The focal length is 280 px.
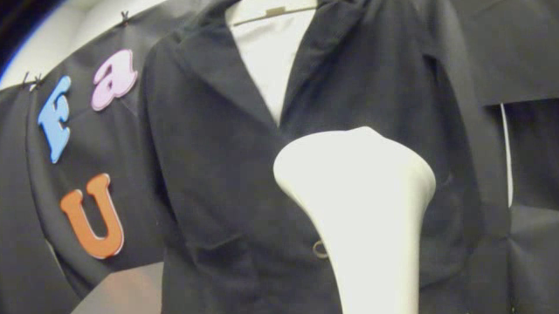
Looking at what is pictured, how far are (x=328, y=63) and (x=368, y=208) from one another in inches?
10.39

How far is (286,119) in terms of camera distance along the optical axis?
330 mm

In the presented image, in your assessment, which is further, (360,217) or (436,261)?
(436,261)

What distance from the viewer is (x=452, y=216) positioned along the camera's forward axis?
1.025ft

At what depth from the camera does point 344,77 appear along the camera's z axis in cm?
33.2

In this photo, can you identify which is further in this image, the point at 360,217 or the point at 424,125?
the point at 424,125

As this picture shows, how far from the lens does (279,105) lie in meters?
0.34

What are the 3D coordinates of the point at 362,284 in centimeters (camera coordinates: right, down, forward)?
(3.3, 6.3, 10.5)

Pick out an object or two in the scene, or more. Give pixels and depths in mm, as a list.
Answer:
- garment steamer [371,248]: 112 mm
- black jacket [231,186]: 333 mm
- white shirt [271,57]: 359 mm

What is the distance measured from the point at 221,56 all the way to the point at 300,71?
0.372 feet

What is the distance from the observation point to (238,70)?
0.34m

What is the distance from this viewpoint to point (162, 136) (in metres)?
0.37

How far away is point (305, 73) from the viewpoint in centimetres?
33.0

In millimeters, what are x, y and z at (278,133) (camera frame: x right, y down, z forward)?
(-3, -30, 315)

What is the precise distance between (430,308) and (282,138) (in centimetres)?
33.3

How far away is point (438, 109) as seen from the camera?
13.11 inches

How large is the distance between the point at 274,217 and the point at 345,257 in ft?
0.69
